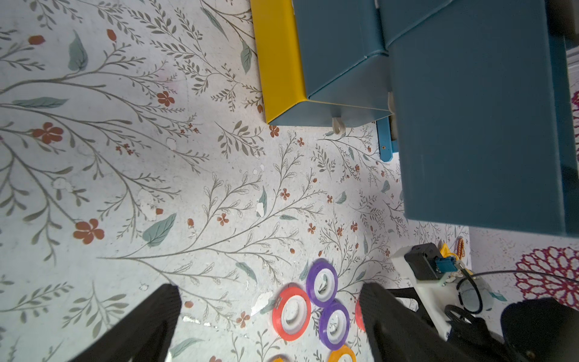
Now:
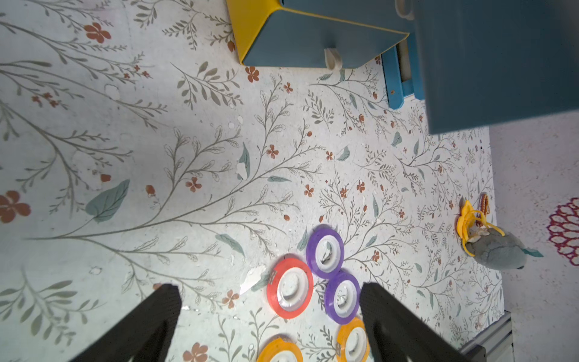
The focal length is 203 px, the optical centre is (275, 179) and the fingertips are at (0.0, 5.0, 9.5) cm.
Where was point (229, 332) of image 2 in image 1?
[240, 349]
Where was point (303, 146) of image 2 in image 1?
[309, 190]
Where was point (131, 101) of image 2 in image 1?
[183, 151]
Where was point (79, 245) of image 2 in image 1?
[134, 265]
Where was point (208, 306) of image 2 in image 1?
[225, 324]
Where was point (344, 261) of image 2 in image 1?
[337, 293]
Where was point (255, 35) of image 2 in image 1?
[283, 111]
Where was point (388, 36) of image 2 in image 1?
[381, 112]
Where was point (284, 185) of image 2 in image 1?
[292, 223]
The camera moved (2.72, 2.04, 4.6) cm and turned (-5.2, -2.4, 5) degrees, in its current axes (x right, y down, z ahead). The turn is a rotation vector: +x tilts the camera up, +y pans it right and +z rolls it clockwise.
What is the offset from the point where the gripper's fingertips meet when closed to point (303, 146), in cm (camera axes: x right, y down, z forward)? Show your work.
In image 1: (309, 190)
Lens distortion: small, but non-square pixels can throw off triangulation
Depth ≈ 23.8 cm
Right of the camera ≈ 3.2 cm
Down from the camera ≈ -3.6 cm
From the fingertips = (right, down, depth) − fingertips = (3.2, -3.6, 23.8) − (0.0, 5.0, 9.5) = (3.2, -8.6, 14.3) cm
Between the fingers? no
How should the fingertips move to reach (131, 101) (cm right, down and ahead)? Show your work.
In image 1: (183, 151)
Lens distortion: small
Without the rotation = (183, 151) rotated by (5.2, 2.4, -5) degrees = (189, 140)
Disparity in x = 189 − 131 = 58 px
Pixels from centre = 189 − 275 = -86 px
Depth = (focal length × move right − pixels from centre × move ahead) ÷ disparity = (203 × 2.72 − (-86) × 4.6) ÷ 58 = (552.16 − (-395.6)) ÷ 58 = 947.76 ÷ 58 = 16.3 cm
Right of the camera ≈ -11.6 cm
Down from the camera ≈ -5.9 cm
From the fingertips = (right, down, depth) − fingertips = (-11.6, -5.9, 16.3) − (0.0, 5.0, 9.5) = (-11.6, -10.9, 6.8) cm
Between the fingers? no
